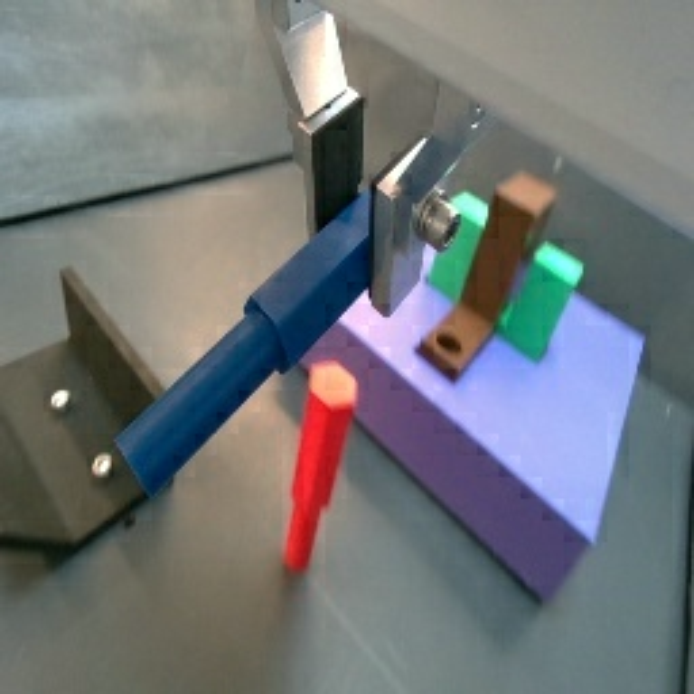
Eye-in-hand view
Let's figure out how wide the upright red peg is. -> Best guess: 1.9cm.
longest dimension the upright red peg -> Around 10.3cm, longest side.
